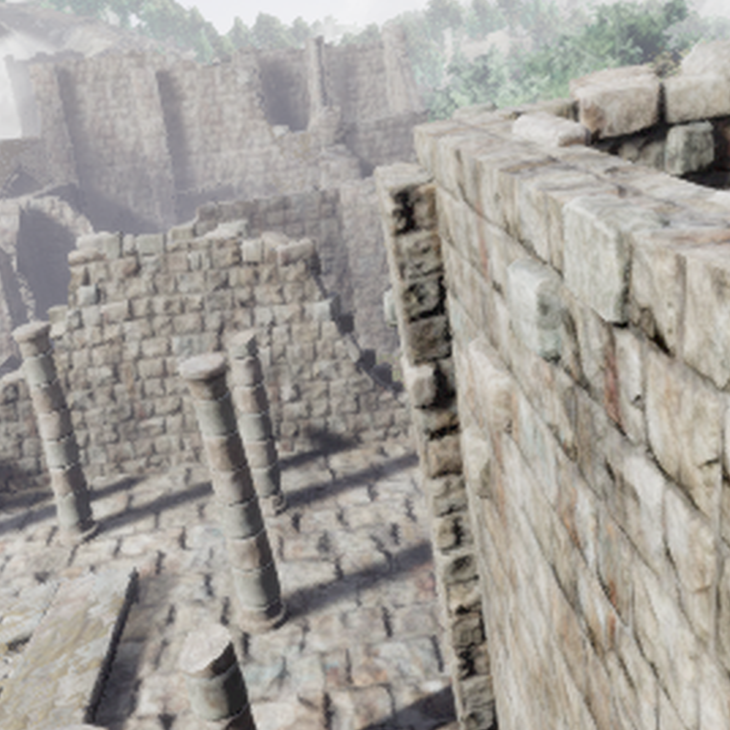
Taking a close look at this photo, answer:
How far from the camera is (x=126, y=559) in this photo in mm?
14802

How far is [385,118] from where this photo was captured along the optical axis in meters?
47.3

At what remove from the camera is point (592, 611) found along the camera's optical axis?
3865 mm

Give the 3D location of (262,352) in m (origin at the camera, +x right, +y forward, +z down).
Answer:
(-2.05, 17.49, -0.24)

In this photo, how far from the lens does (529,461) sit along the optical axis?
188 inches

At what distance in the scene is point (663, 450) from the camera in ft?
9.07

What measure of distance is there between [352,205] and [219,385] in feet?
59.0

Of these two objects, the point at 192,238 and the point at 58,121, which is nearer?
the point at 192,238

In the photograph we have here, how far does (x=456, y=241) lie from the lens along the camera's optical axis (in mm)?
6124

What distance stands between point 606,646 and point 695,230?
1.89 metres

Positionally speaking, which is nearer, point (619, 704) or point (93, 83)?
point (619, 704)

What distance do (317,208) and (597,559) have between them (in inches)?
1019

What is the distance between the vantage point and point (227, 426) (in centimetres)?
1151

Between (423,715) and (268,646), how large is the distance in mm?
2604

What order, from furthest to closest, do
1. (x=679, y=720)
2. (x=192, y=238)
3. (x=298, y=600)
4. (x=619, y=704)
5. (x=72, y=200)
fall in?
(x=72, y=200)
(x=192, y=238)
(x=298, y=600)
(x=619, y=704)
(x=679, y=720)

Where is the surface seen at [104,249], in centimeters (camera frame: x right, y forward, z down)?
(-501, 1682, -222)

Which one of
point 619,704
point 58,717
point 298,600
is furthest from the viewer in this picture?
point 298,600

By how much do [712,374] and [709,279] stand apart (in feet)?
0.83

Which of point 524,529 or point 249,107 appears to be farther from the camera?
point 249,107

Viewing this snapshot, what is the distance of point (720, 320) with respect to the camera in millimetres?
2225

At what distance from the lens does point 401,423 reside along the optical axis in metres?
18.3

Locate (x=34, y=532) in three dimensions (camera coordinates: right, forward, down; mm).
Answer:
(-6192, 16303, 3139)

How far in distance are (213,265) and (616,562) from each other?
1443 centimetres
